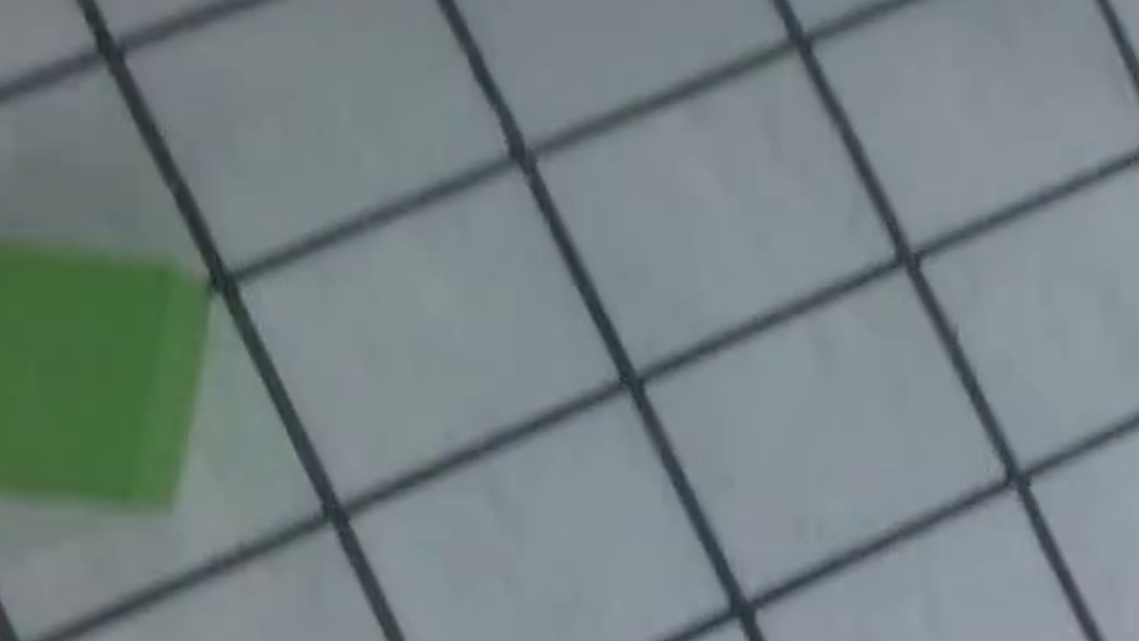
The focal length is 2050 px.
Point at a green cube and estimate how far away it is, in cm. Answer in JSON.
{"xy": [35, 389], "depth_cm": 26.7}
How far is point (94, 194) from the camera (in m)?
0.305
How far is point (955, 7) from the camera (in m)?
0.329
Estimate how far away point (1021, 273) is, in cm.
32.5
